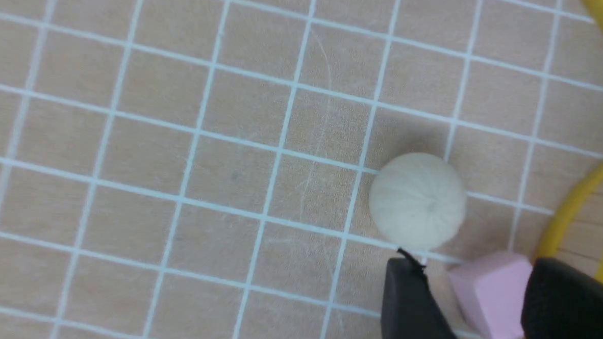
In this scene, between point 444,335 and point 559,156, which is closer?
point 444,335

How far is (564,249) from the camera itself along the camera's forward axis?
0.250 meters

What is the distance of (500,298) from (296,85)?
6.16 inches

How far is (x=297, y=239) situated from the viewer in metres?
0.261

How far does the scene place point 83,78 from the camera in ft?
0.848

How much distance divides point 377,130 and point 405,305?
0.601ft

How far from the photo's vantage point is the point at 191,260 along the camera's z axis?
0.256m

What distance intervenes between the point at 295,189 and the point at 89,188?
0.376ft

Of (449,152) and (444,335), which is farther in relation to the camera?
(449,152)

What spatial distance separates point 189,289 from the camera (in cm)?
25.5

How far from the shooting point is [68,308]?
24.9cm

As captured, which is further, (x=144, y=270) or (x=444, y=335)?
(x=144, y=270)

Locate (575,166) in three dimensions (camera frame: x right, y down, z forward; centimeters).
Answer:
(16.1, -0.2, 27.5)

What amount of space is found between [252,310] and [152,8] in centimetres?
18.0

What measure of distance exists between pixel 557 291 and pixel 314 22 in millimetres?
208

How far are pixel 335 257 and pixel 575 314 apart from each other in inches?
6.79

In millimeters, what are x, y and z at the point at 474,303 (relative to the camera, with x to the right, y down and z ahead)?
(89, 69, 238)

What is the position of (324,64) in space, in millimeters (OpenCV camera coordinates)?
(13, -61, 268)

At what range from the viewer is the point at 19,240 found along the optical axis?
0.819 feet

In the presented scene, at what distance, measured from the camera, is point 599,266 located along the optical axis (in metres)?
0.221

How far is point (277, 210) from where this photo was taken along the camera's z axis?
10.29 inches
